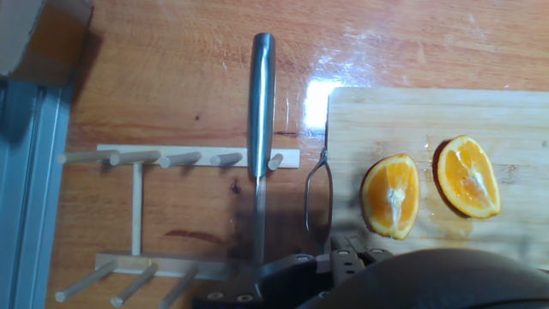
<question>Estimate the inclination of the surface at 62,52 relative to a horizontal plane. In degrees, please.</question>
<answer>about 86 deg</answer>
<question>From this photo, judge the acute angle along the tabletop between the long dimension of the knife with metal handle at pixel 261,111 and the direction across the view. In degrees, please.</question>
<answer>about 87 deg</answer>
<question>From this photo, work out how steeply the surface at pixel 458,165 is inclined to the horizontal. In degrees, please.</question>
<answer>about 25 deg</answer>
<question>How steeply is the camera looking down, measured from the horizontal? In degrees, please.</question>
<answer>about 86 deg</answer>
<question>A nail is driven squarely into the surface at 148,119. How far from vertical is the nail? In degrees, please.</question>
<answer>about 0 deg</answer>
